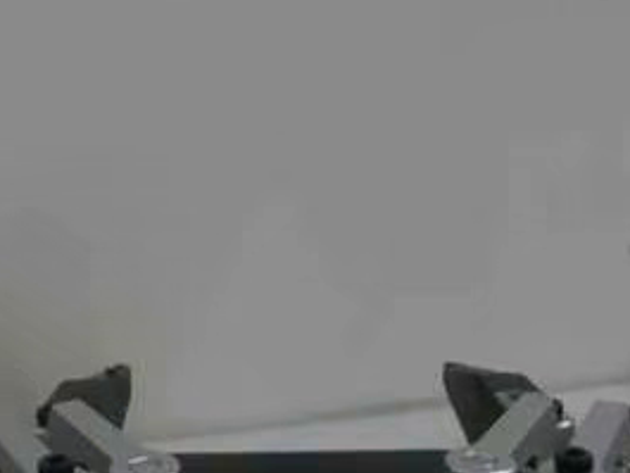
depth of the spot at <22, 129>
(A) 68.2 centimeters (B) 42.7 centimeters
A
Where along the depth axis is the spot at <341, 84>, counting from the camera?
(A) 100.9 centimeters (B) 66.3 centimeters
B
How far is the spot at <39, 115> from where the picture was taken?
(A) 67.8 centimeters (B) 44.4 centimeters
A
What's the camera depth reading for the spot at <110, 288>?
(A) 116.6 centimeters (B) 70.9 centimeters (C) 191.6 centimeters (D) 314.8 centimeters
B
